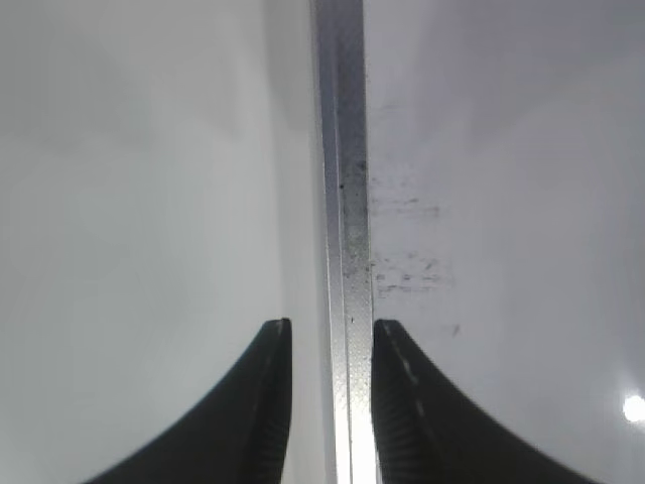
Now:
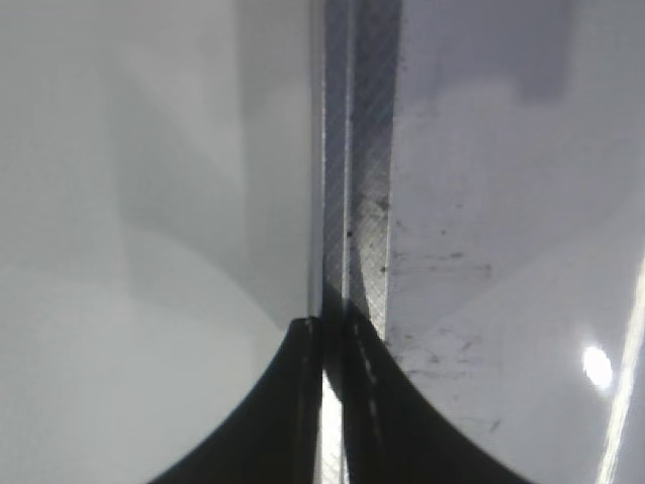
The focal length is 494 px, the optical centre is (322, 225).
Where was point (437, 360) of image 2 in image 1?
[408, 278]
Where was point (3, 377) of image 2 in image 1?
[122, 295]
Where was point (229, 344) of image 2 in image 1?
[268, 271]
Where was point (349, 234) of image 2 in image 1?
[341, 186]
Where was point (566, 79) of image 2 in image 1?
[471, 85]
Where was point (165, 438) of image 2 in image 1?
[226, 342]
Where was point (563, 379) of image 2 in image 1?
[500, 292]
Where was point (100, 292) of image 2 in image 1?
[186, 234]
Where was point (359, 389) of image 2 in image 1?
on the gripper
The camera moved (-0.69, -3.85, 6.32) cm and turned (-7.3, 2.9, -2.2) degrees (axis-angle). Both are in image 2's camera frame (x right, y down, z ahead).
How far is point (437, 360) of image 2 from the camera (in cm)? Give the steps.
In image 1: (408, 278)
Lens distortion: small
With the camera's turn undone = (408, 278) rotated by (7.3, -2.9, 2.2) degrees = (381, 217)
Shift in y = 217 - 360 = -143 px
Pixels from centre = 217 - 225 = -8 px
Depth = (focal length * move down - pixels from centre * move ahead) / shift = (494 * (-3.85) - (-8) * 6.32) / (-143) = (-1901.9 - (-50.56)) / (-143) = -1851.34 / (-143) = 12.9 cm
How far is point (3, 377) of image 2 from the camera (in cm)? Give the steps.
In image 1: (122, 295)
Lens distortion: small
With the camera's turn undone = (122, 295) rotated by (7.3, -2.9, 2.2) degrees = (93, 224)
Shift in y = 224 - 377 = -153 px
Pixels from centre = 224 - 225 = -1 px
Depth = (focal length * move down - pixels from centre * move ahead) / shift = (494 * (-3.85) - (-1) * 6.32) / (-153) = (-1901.9 - (-6.32)) / (-153) = -1895.58 / (-153) = 12.4 cm
